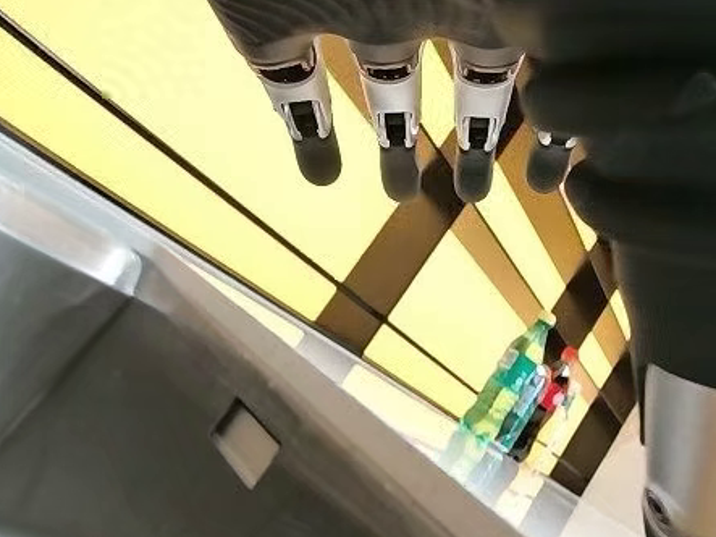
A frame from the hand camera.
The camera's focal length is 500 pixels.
Of pixel [658, 337] and pixel [530, 379], the lower depth value goes to pixel [658, 337].
The distance from the camera to pixel [327, 392] is 25.5 centimeters.
By my estimate, pixel [687, 321] is 6.5 centimeters from the camera.
In this image, the depth of pixel [592, 109] is roughly 6.1 centimeters.
Pixel [702, 393] appears at a camera distance of 6.8 centimeters.
By my estimate, pixel [430, 503] is 18.8 centimeters from the camera.
